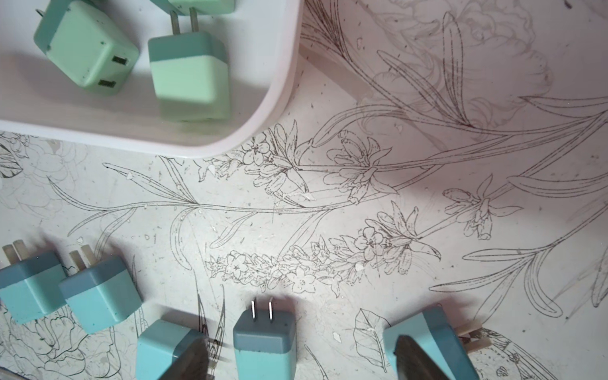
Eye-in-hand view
**Question:** From the camera's viewpoint, is the spot at (43,330) closer in than the spot at (494,329)? True or false?
**Answer:** False

**Question:** From the camera's viewpoint, is the spot at (456,341) closer in than the spot at (107,157)? True or false?
**Answer:** True

**Question:** Tell me the distance between the camera and the spot at (296,296). Tell me briefly.
**Answer:** 20.1 cm.

**Question:** Quick sanity check: the spot at (542,302) more than 8 cm out from the camera? True or false?
**Answer:** True

